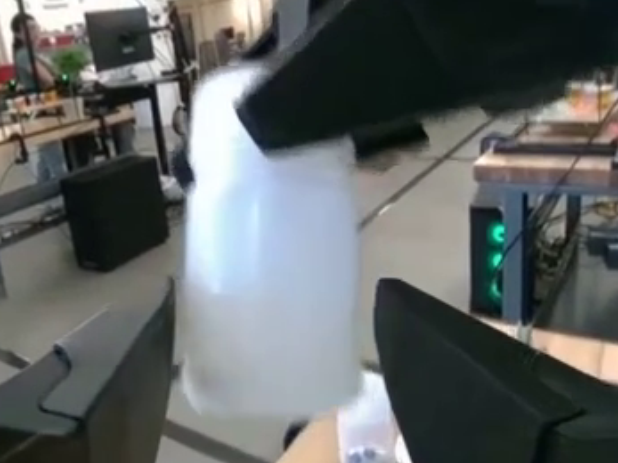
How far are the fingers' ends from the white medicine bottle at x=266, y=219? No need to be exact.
The white medicine bottle at x=266, y=219 sits 3 centimeters from the gripper's fingertips.
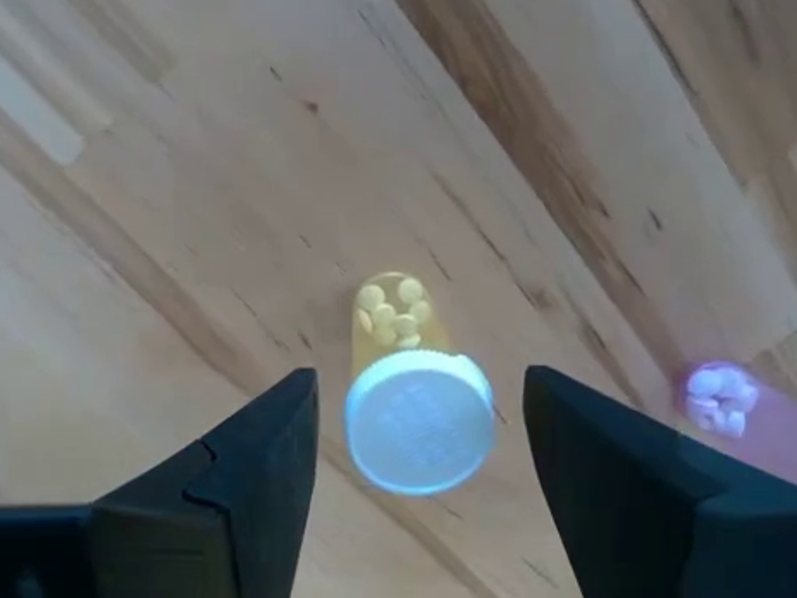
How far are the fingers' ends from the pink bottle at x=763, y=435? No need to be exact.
The pink bottle at x=763, y=435 sits 13 centimeters from the gripper's fingertips.
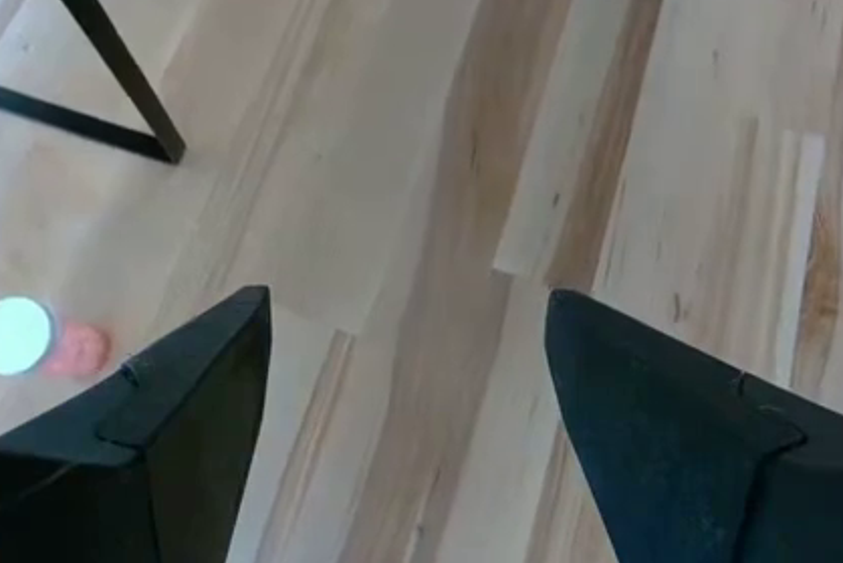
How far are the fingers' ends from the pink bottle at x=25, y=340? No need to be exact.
The pink bottle at x=25, y=340 sits 24 centimeters from the gripper's fingertips.
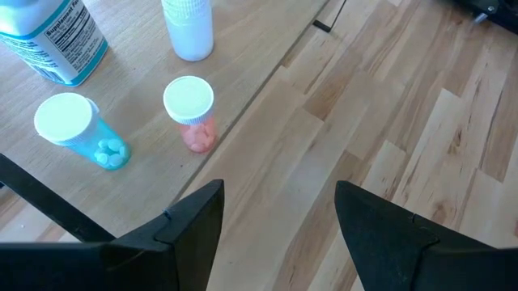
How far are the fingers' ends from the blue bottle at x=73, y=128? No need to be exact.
The blue bottle at x=73, y=128 sits 11 centimeters from the gripper's fingertips.
